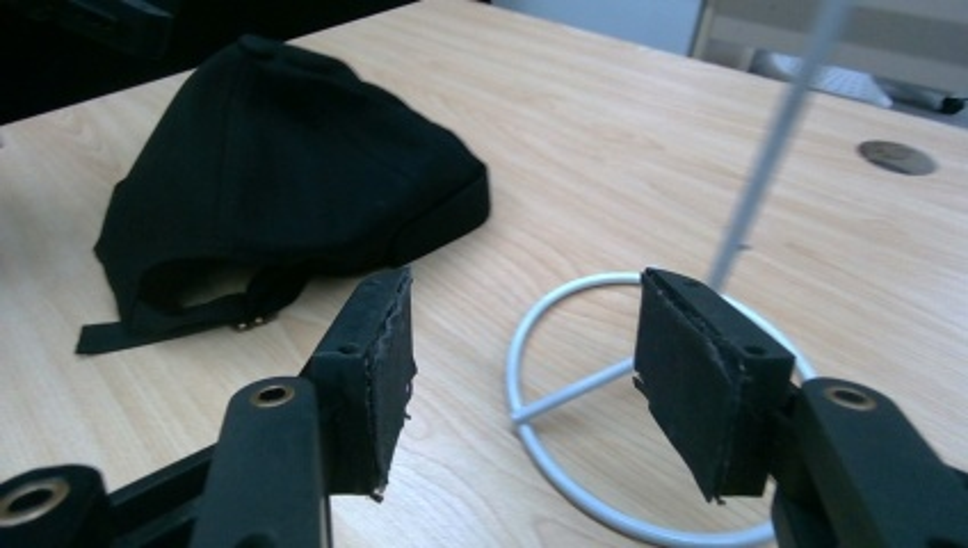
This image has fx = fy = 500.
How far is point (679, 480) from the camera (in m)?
0.188
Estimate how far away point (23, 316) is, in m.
0.249
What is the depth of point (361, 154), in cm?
24.9
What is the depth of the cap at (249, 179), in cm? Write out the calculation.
Actual size ≈ 12.1 cm
Edges: (203, 63), (296, 296)
Apparent size = √((296 - 203)² + (296 - 63)²) = 251 px
Depth = focal length × actual size / apparent size = 500 × 12.1 / 251 = 24.1 cm
